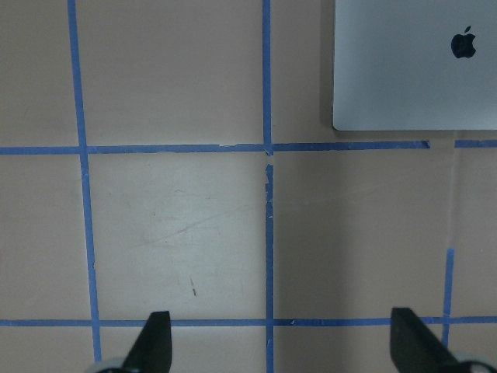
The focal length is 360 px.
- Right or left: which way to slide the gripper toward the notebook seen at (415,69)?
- right
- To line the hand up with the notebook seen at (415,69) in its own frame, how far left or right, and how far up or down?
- right by 18.8 centimetres, then up by 17.1 centimetres
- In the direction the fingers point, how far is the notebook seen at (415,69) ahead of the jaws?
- approx. 29.4 centimetres
